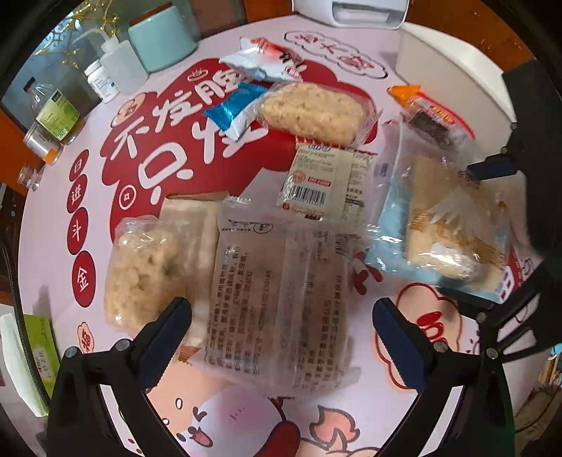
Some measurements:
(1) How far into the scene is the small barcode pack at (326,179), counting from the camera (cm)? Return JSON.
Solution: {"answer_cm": 15.1}
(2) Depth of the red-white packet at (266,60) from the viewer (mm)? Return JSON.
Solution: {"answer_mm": 166}
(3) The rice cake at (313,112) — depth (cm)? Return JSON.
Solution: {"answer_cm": 15.5}
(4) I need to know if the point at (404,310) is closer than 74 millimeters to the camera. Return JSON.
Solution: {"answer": false}
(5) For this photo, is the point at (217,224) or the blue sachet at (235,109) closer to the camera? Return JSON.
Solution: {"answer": "point at (217,224)"}
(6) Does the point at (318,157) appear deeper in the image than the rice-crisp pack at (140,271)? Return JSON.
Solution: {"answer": true}
